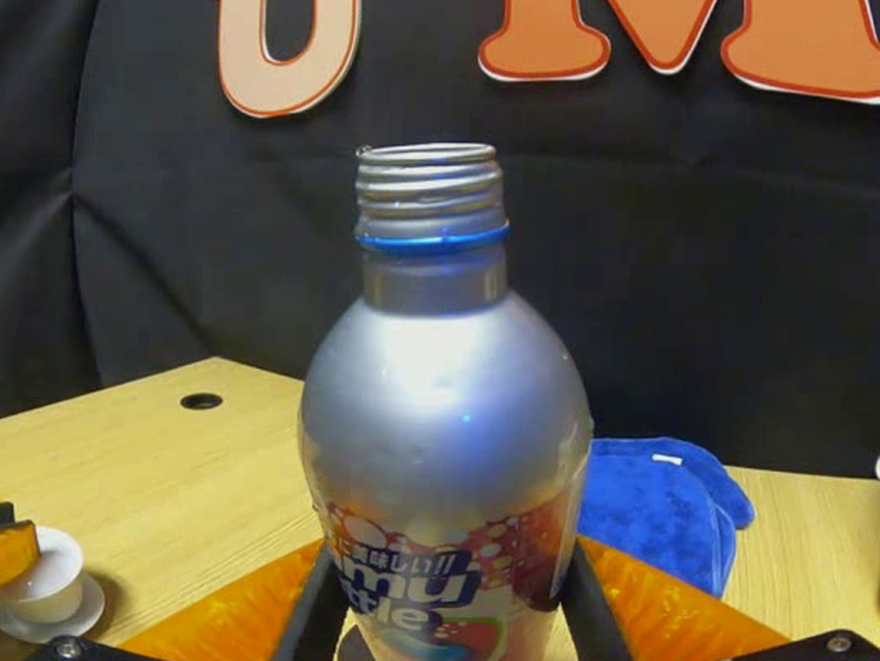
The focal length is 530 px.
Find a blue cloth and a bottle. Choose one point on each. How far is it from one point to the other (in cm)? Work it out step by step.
Blue cloth: pixel (668, 509), depth ~ 32.5 cm
Bottle: pixel (447, 414), depth ~ 8.0 cm
Difference across the image ~ 20.1 cm
Depth difference = 32.5 - 8.0 = 24.5 cm
Straight-line distance = sqrt(difference across the image**2 + depth difference**2) = sqrt(20.1**2 + 24.5**2) = 31.7 cm
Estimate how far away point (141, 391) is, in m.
0.557
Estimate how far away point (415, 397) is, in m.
0.081
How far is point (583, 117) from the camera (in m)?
0.364
